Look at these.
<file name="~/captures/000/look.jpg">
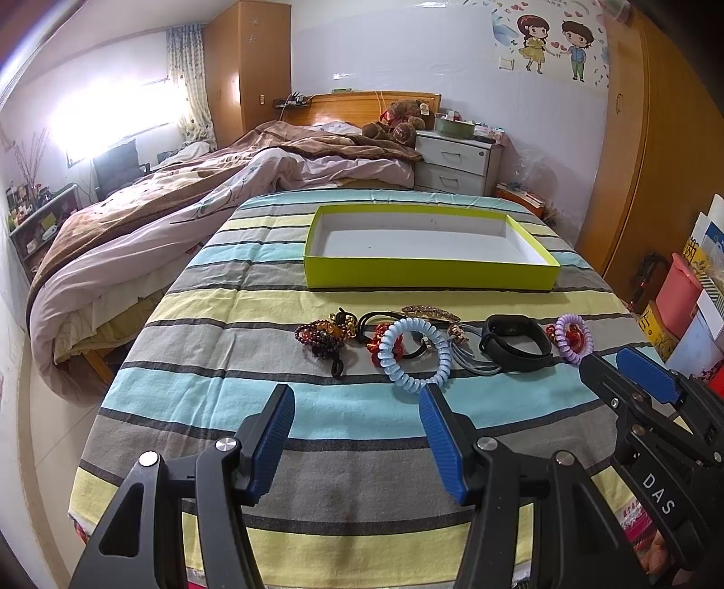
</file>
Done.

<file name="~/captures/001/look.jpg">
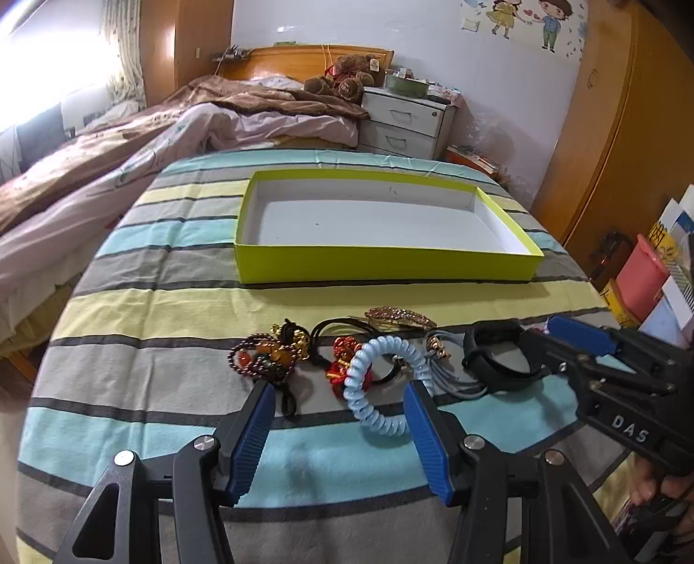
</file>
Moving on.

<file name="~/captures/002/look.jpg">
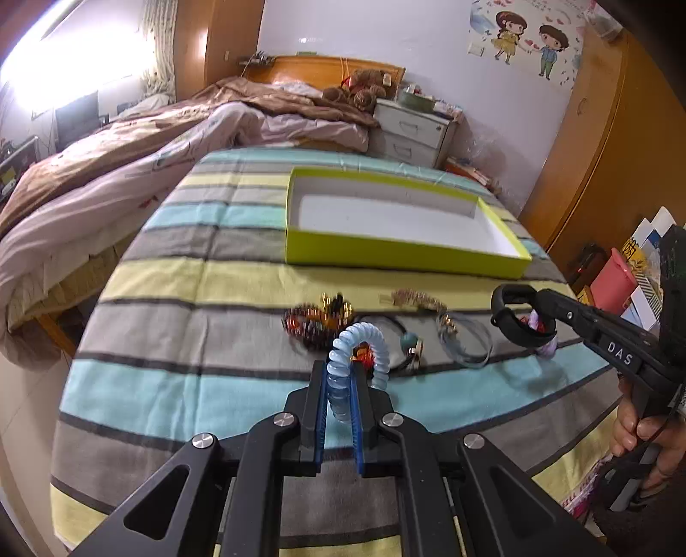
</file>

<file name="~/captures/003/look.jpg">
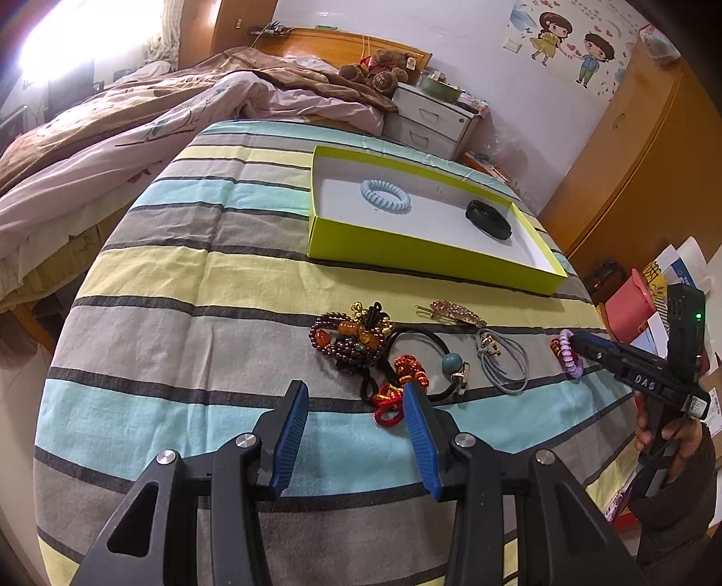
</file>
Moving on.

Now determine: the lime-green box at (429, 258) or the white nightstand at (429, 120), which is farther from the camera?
white nightstand
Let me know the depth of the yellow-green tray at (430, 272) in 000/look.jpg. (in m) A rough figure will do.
0.25
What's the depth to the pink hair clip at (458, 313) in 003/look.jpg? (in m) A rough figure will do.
0.20
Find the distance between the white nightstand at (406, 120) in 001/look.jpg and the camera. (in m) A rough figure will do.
1.15
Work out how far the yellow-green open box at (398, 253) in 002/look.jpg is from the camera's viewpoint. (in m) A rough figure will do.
0.22
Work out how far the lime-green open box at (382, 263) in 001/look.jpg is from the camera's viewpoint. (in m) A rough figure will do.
0.21
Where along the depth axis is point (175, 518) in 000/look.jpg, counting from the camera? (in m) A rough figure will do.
0.05
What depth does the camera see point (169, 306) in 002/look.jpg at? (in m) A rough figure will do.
0.17
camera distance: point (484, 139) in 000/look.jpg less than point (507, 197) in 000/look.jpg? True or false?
True
